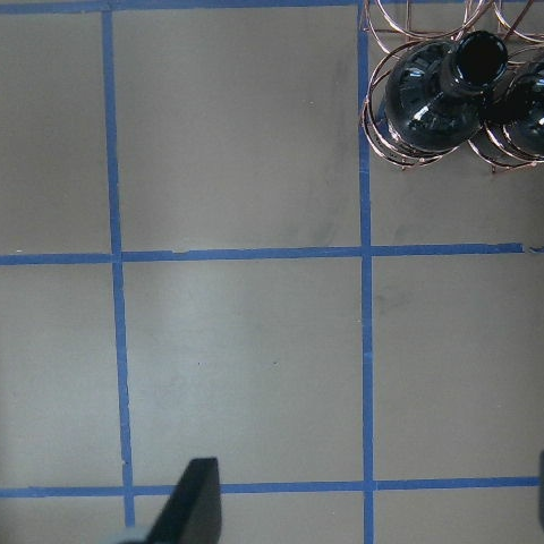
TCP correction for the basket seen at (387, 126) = 2.4 centimetres right; 14.4 centimetres up.
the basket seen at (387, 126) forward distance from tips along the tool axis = 23.9 centimetres.
